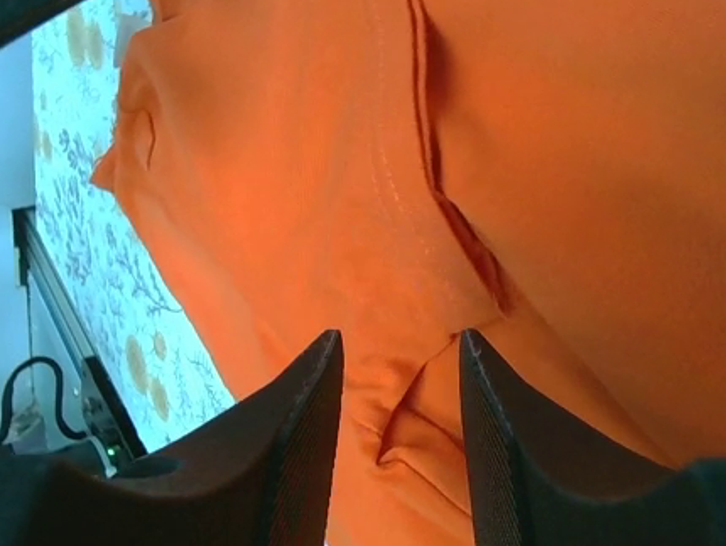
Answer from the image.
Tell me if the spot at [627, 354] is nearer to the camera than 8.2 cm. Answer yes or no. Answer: No.
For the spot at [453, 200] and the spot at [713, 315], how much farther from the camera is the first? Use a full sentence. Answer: The range offset of the spot at [453, 200] beyond the spot at [713, 315] is 3.8 cm.
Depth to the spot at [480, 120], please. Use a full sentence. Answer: The depth of the spot at [480, 120] is 15.5 cm.
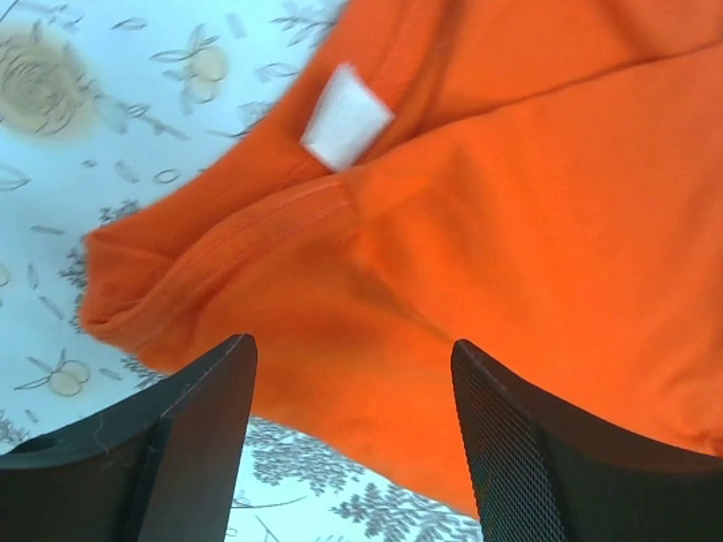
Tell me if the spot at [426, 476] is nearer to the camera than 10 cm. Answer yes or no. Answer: No.
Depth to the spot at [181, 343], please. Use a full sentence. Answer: The depth of the spot at [181, 343] is 17.5 cm.
